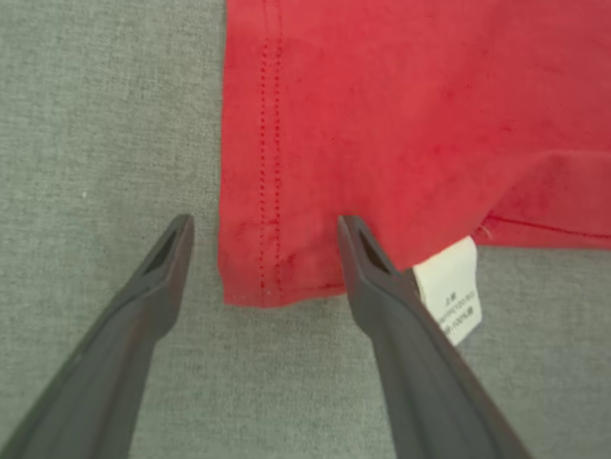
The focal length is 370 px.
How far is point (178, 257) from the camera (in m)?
0.089
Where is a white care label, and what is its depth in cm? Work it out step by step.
Location: (452, 287)
Edge pixels: (437, 253), (477, 325)
Span in the image = √((477 - 437)² + (325 - 253)²) = 82 px
Real span ≈ 2.7 cm
Depth = focal length × real span / span in the image = 370 × 2.7 / 82 = 12.2 cm
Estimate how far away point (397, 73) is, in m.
0.121
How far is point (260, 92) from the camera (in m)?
0.113
